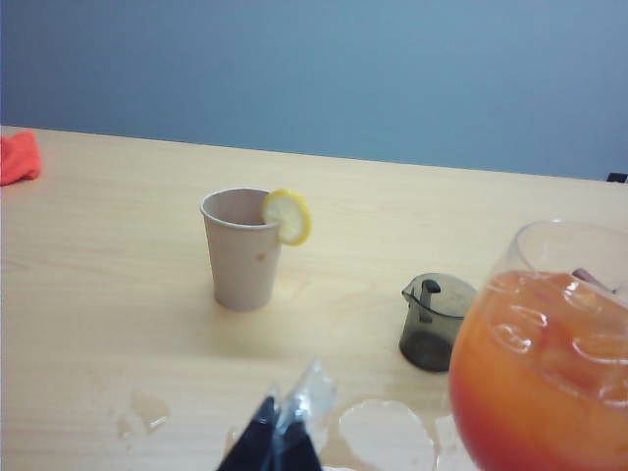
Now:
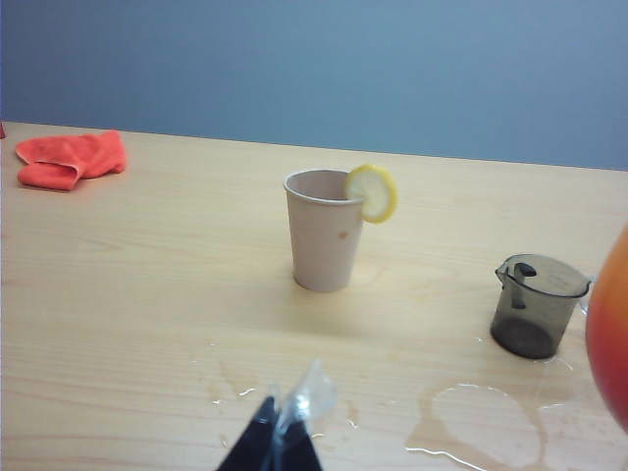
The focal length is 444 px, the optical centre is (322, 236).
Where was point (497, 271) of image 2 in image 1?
[404, 291]
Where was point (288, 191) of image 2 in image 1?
[206, 216]
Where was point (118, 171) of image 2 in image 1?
[32, 177]
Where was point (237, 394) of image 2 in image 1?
[148, 427]
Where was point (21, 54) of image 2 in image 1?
out of view
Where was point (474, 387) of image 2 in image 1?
[380, 403]
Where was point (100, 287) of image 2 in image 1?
[7, 313]
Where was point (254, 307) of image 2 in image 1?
[171, 330]
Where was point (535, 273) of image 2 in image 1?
[440, 290]
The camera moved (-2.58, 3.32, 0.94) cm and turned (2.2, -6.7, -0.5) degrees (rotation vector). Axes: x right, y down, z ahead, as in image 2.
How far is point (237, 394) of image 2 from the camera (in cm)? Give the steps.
Same point in image 1: (148, 427)
Lens distortion: small
With the camera's turn undone = (148, 427) rotated by (-2.2, 6.7, 0.5) degrees = (201, 439)
Disparity in y = 439 − 394 = 45 px
Pixels from centre = 439 − 236 = 203 px
Depth = (focal length × move down − pixels from centre × move ahead) ÷ disparity = (444 × 3.32 − 203 × 0.94) ÷ 45 = (1474.08 − 190.82) ÷ 45 = 1283.26 ÷ 45 = 28.5 cm
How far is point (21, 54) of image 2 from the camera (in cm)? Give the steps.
Same point in image 1: out of view, so can't triangulate
Depth ≈ 72.2 cm
